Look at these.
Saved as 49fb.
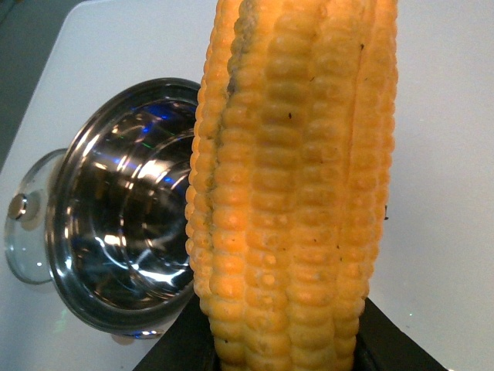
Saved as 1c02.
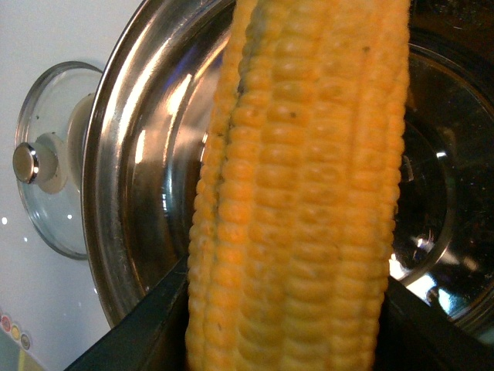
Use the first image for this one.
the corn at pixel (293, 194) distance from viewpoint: 6.2 cm
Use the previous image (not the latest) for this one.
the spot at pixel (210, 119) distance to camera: 7.0 cm
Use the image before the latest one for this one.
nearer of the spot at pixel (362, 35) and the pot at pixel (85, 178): the spot at pixel (362, 35)
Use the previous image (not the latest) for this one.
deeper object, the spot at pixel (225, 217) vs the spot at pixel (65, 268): the spot at pixel (65, 268)
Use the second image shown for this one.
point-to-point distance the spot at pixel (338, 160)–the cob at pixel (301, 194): 1.0 cm
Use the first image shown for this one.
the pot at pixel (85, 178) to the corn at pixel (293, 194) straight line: 35.7 cm
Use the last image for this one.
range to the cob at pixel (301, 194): 6.2 cm
